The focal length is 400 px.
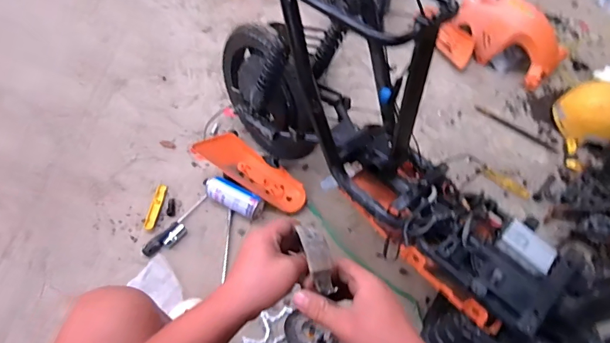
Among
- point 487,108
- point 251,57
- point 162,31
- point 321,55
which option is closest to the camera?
point 321,55

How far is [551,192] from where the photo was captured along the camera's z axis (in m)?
1.257

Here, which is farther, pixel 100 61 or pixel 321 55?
pixel 100 61

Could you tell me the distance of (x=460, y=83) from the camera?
1.545 meters

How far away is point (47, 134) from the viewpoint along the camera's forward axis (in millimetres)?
1339

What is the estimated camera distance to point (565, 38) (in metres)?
1.754

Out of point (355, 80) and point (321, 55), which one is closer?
point (321, 55)

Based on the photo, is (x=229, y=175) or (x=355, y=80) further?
(x=355, y=80)

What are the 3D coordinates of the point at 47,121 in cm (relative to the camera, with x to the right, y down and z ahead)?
(-88.9, -17.3, 137.6)

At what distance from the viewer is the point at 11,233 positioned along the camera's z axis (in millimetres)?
1109

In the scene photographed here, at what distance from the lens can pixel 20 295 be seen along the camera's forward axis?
1.021 metres

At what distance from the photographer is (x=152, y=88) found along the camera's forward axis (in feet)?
4.822

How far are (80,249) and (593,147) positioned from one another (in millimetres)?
1651

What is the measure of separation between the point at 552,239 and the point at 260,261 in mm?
1073

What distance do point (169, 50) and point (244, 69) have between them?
24.90 inches

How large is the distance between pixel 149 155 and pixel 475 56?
1290 mm

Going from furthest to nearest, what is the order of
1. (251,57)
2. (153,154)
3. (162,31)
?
1. (162,31)
2. (153,154)
3. (251,57)

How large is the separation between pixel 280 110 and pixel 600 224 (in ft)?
3.166

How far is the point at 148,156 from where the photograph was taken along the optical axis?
1285mm

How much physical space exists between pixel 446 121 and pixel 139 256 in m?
1.093

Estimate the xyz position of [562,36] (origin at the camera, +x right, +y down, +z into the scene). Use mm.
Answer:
(1154, -603, 1782)

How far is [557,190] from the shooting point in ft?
4.142

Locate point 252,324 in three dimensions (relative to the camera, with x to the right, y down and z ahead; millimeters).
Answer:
(-128, 372, 969)
